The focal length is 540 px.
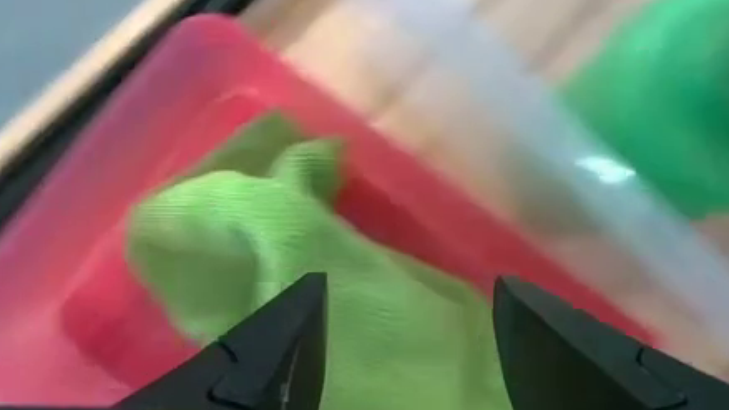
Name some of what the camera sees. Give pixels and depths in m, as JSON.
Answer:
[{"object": "cloth", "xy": [391, 342], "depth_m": 0.209}]

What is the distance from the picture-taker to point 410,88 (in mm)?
295

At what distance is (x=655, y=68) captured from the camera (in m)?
0.15

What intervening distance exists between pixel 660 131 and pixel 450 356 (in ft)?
0.39

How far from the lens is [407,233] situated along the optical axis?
0.26 meters

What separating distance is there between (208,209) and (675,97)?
14.9 cm

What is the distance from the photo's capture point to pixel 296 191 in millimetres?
191

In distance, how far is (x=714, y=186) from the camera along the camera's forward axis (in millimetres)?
150

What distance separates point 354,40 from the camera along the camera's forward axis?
0.30 meters

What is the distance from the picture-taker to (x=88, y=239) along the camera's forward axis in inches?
9.07

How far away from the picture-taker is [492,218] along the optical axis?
26.3 centimetres

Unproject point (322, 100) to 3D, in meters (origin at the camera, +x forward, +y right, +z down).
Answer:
(0.242, -0.019, -0.047)

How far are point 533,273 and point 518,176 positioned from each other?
5.3 centimetres

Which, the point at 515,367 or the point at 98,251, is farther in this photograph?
the point at 98,251

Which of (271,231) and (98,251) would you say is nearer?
(271,231)

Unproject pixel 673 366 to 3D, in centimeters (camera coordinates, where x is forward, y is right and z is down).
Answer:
(6.8, 3.9, 2.1)

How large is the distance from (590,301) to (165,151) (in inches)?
8.72

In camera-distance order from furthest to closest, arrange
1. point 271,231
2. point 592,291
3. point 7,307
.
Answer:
point 592,291, point 7,307, point 271,231
